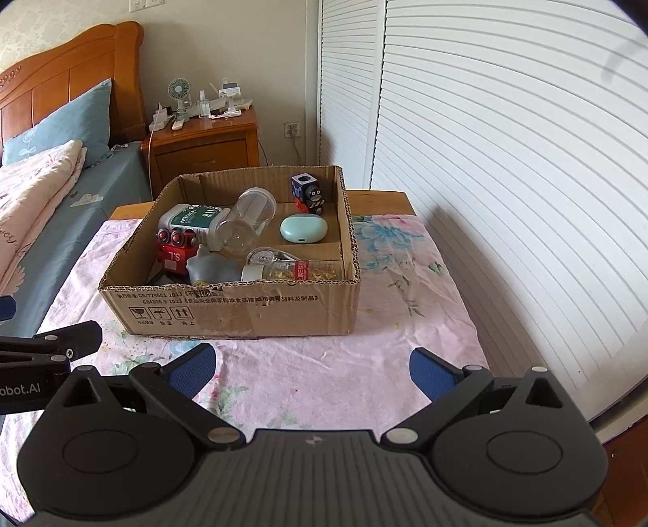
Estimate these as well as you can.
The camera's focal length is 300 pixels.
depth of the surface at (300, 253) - 14.3 inches
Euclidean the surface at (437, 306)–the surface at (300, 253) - 6.8 inches
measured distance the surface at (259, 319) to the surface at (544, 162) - 15.4 inches
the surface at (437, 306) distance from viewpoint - 12.6 inches
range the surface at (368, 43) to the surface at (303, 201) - 25.6 inches
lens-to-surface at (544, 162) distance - 11.1 inches
